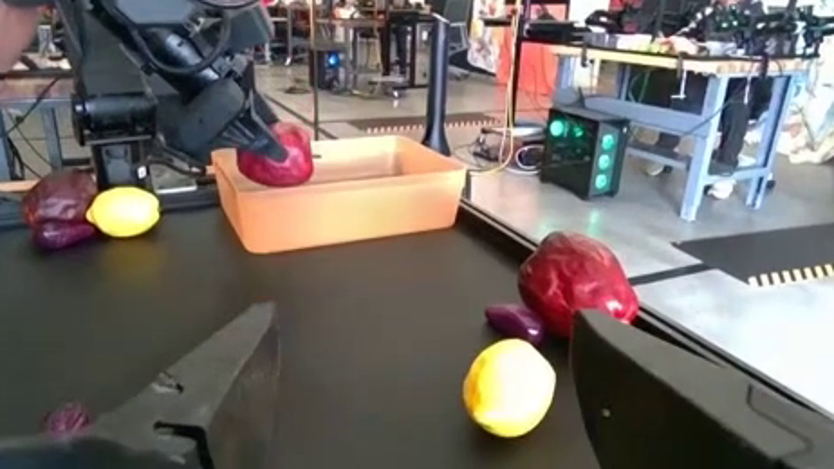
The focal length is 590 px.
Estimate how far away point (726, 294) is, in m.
2.467
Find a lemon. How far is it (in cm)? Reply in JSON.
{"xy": [509, 383], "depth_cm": 33.8}
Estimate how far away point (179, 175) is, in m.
0.764
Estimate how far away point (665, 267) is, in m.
2.708
